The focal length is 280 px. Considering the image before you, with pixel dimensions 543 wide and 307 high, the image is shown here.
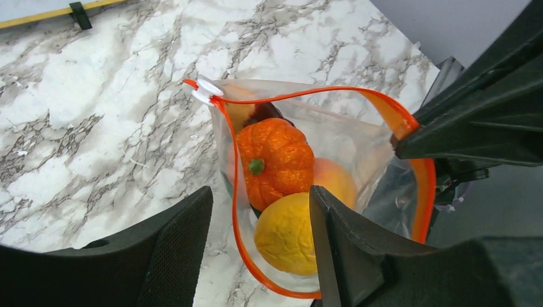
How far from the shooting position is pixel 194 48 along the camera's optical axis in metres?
0.424

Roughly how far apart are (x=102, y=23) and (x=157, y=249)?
0.427m

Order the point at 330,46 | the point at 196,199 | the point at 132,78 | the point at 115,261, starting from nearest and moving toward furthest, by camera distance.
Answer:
1. the point at 115,261
2. the point at 196,199
3. the point at 132,78
4. the point at 330,46

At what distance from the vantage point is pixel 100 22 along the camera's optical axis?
1.261 ft

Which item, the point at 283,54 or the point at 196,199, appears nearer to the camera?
the point at 196,199

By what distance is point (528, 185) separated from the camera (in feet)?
2.034

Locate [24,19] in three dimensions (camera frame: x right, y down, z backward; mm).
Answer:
(-296, -163, -326)

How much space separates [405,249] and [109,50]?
1.441ft

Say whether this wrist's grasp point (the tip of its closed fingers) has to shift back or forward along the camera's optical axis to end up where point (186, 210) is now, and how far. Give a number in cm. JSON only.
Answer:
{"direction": "back", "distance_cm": 4.5}

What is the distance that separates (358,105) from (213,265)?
365 millimetres

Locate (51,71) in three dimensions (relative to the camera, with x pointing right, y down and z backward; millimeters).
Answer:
(-281, -108, -346)

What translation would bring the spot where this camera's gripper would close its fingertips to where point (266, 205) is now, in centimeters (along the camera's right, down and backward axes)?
(0.1, 2.1, -7.4)

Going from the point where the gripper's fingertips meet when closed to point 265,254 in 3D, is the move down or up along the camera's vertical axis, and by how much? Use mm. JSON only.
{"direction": "down", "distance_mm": 45}

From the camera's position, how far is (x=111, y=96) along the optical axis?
0.363 m

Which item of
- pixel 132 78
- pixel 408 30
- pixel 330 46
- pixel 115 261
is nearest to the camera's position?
pixel 115 261

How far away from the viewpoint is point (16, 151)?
312 millimetres

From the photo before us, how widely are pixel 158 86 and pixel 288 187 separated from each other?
0.906 feet

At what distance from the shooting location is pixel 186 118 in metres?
0.391

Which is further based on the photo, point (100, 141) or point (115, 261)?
point (100, 141)

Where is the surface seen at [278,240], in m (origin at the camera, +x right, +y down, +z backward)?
(0.003, 0.053, -0.176)

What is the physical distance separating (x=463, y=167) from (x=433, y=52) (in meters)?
0.373

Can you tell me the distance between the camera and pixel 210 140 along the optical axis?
39.5 centimetres

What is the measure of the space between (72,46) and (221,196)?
0.919 feet

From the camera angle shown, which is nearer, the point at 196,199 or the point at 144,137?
the point at 196,199

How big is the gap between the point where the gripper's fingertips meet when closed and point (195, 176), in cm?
24.6

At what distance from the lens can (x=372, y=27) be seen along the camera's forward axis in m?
0.580

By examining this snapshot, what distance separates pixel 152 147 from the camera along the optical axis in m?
0.365
